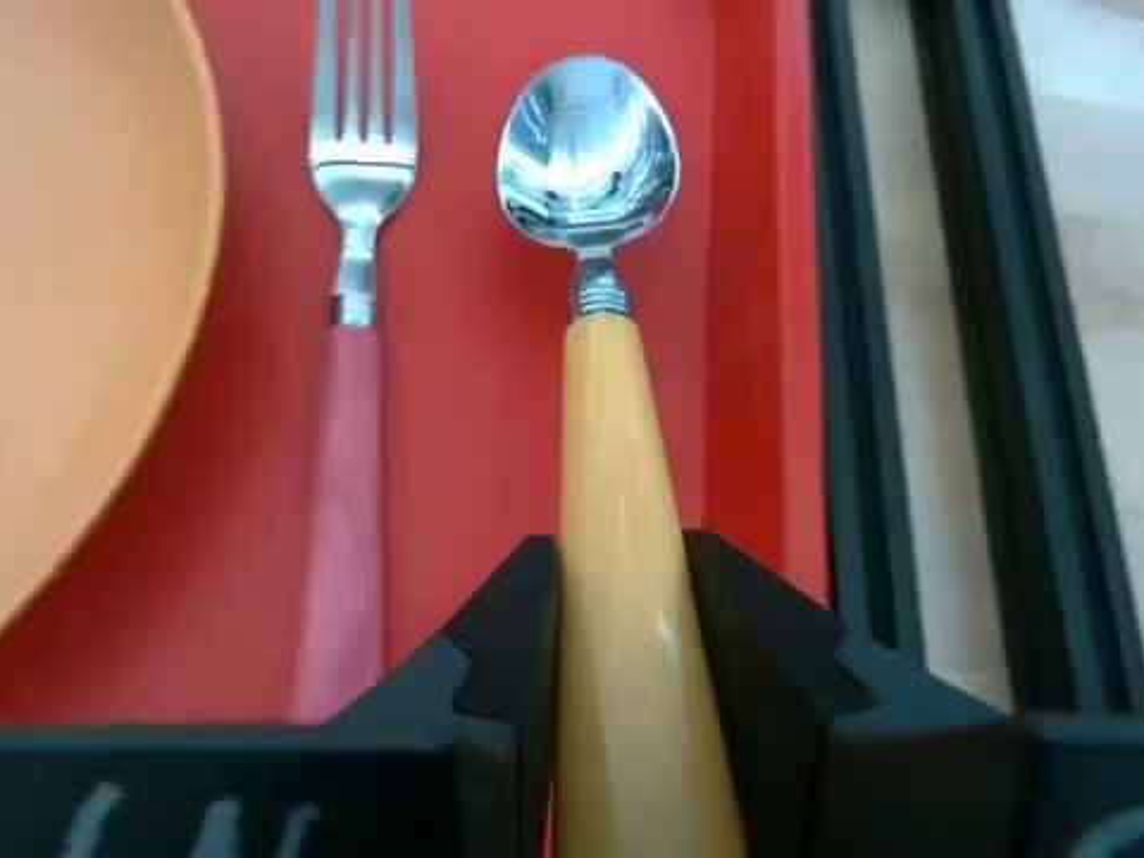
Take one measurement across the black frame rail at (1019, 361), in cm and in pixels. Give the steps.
Actual size ~ 2.9 cm
Opposite edges: (966, 372), (1078, 349)
Size in the image = sqrt((1078 - 966)**2 + (372 - 349)**2) = 114 px
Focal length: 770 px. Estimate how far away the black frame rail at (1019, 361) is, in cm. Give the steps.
Depth = focal length * actual size / size in the image = 770 * 2.9 / 114 = 19.6 cm
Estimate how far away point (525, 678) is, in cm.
6.4
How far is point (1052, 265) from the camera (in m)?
0.207
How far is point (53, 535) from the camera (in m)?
0.136
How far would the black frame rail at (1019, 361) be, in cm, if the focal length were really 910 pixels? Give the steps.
Depth = focal length * actual size / size in the image = 910 * 2.9 / 114 = 23.1 cm
